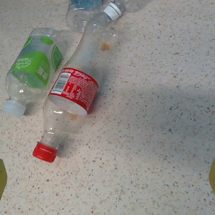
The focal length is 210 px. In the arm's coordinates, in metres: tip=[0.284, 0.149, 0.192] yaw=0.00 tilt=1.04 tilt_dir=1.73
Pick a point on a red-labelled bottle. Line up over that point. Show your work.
Red-labelled bottle: at (73, 98)
Spot straight below the gripper: (147, 200)
Offset right in the image ~ -0.078 m
Offset up in the image ~ 0.119 m
Image right, in the arm's axes = (cos(yaw), sin(yaw)) = (cos(0.00), sin(0.00)) = (1.000, 0.000)
Image up, in the arm's axes = (-sin(yaw), cos(yaw)) = (0.000, 1.000)
Move = offset right * image right + offset up * image up = -0.078 * (1.000, 0.000) + 0.119 * (0.000, 1.000) = (-0.078, 0.119) m
New position = tip + move = (0.284, 0.149) + (-0.078, 0.119) = (0.206, 0.268) m
Length of the move = sqrt((-0.078)**2 + 0.119**2) = 0.142 m
Lined up to begin with (within 0.02 m)? 0.142 >= 0.02, so no
